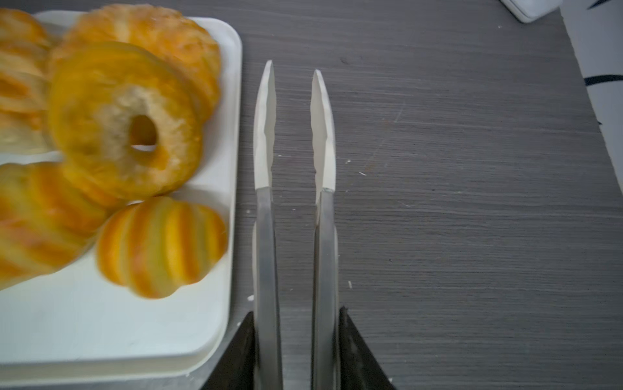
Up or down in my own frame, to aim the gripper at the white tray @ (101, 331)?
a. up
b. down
b

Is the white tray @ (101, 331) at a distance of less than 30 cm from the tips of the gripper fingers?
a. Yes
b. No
a

